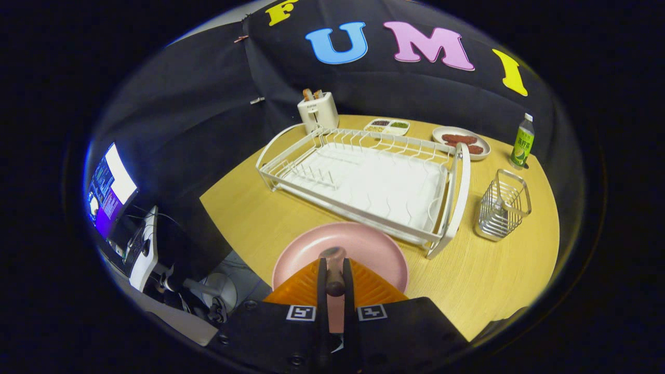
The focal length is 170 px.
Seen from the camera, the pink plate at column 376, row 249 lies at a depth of 23.4cm.
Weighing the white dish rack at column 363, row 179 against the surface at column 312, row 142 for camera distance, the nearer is the white dish rack at column 363, row 179.
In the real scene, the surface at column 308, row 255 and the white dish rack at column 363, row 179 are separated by 21.5cm, point to point.
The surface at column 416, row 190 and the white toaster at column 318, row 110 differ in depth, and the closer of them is the surface at column 416, row 190.
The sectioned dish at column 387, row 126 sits 56.5cm from the camera.
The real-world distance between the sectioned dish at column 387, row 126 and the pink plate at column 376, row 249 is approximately 51.9cm.
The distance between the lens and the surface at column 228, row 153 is 85.3cm.
